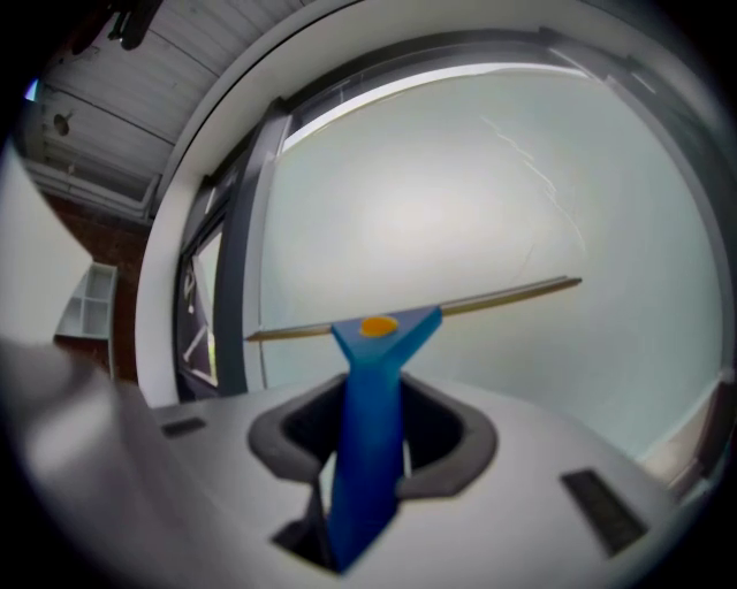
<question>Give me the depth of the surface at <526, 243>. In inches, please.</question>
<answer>Roughly 9.3 in from the viewpoint.</answer>
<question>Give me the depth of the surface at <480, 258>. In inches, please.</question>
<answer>Roughly 10.5 in from the viewpoint.</answer>
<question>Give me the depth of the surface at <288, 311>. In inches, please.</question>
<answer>Roughly 16.7 in from the viewpoint.</answer>
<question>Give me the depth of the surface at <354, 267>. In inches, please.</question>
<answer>Roughly 14.3 in from the viewpoint.</answer>
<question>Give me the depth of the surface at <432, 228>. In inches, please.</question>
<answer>Roughly 12.1 in from the viewpoint.</answer>
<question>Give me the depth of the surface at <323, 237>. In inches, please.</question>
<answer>Roughly 16.3 in from the viewpoint.</answer>
